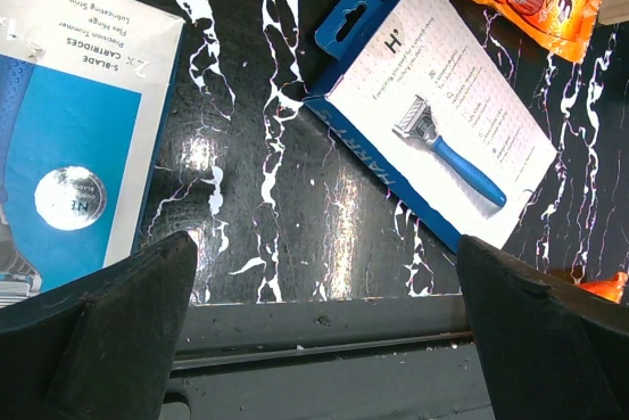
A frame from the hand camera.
Prompt: fingers to the blue-and-white box near 410,51 how far
Give it in millimeters. Just the number.
Response: 175

Prompt: Compared with the jaws, is the razor near 418,129 on the left or the right?
Response: right

Prompt: From the tips of the fingers, how far forward along the approach axis is the razor near 418,129? Give it in millimeters. Just the number.
Response: 134

